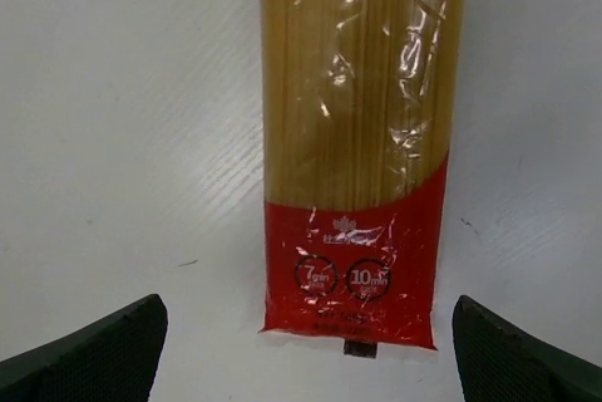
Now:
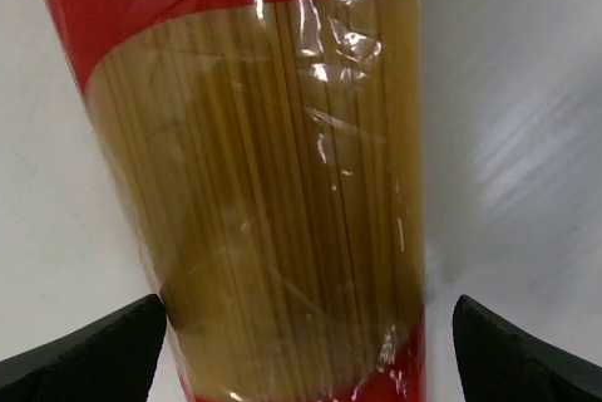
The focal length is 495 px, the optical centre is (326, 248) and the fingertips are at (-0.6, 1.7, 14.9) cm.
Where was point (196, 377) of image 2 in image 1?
[277, 185]
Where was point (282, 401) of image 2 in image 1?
[343, 208]
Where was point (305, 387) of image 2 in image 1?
[360, 199]
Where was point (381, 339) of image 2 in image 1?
[419, 167]
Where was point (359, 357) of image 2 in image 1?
[402, 180]
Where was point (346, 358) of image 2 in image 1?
[393, 179]
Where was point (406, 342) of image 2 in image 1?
[434, 175]
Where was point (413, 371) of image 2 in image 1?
[436, 199]
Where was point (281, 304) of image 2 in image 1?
[358, 127]
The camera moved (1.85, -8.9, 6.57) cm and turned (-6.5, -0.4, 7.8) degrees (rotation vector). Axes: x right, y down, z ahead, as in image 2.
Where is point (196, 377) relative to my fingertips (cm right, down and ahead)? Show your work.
In image 1: (277, 185)
Lens distortion: small
Corrected for the turn = (277, 185) rotated by (6.5, 0.4, -7.8) degrees = (267, 134)
Parallax in y = 134 - 377 = -243 px
Pixels from centre = 134 - 248 = -114 px
Depth = (focal length · move down - pixels from centre · move ahead) / parallax = (495 · (-8.9) - (-114) · 6.57) / (-243) = (-4405.5 - (-748.98)) / (-243) = -3656.52 / (-243) = 15.0 cm
Right of the camera = (x - centre x) · depth / focal length = (196 - 326) · 15.0 / 495 = -3.9 cm
Down from the camera = (y - centre y) · depth / focal length = (377 - 248) · 15.0 / 495 = 3.9 cm
From the fingertips = (right, down, depth) - fingertips = (-3.9, 3.9, 15.0) - (-0.6, 1.7, 14.9) = (-3.3, 2.2, 0.1) cm
Between the fingers? maybe
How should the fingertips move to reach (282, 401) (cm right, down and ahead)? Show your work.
In image 1: (343, 208)
Lens distortion: small
Corrected for the turn = (343, 208) rotated by (6.5, 0.4, -7.8) degrees = (337, 149)
Parallax in y = 149 - 401 = -252 px
Pixels from centre = 149 - 248 = -99 px
Depth = (focal length · move down - pixels from centre · move ahead) / parallax = (495 · (-8.9) - (-99) · 6.57) / (-252) = (-4405.5 - (-650.43)) / (-252) = -3755.07 / (-252) = 14.9 cm
Right of the camera = (x - centre x) · depth / focal length = (282 - 326) · 14.9 / 495 = -1.3 cm
Down from the camera = (y - centre y) · depth / focal length = (401 - 248) · 14.9 / 495 = 4.6 cm
From the fingertips = (right, down, depth) - fingertips = (-1.3, 4.6, 14.9) - (-0.6, 1.7, 14.9) = (-0.7, 2.9, 0.0) cm
Between the fingers? no
